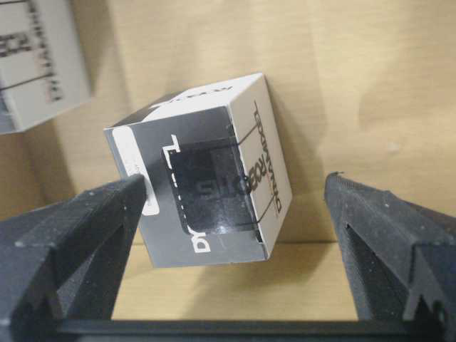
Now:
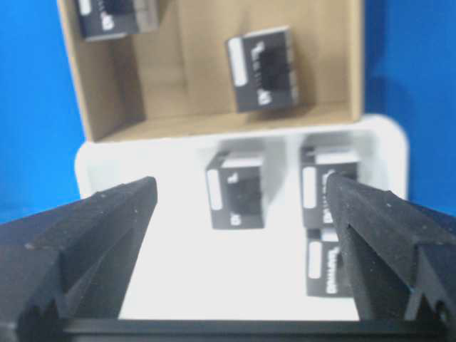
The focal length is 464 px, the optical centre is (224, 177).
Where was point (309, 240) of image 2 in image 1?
out of view
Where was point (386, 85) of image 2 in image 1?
out of view
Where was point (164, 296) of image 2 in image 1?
out of view
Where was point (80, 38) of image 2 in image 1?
out of view
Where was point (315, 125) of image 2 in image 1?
out of view
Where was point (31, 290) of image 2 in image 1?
on the gripper
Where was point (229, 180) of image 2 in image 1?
out of view
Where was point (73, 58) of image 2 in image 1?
out of view
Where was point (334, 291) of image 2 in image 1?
out of view
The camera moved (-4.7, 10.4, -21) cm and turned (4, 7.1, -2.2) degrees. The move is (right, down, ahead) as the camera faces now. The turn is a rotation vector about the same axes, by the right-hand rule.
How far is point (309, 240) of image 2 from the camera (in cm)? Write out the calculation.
Same point in image 1: out of view, so can't triangulate
Depth by eye ≈ 40.9 cm
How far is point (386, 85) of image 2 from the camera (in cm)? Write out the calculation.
Same point in image 1: out of view, so can't triangulate
Depth by eye ≈ 39.8 cm
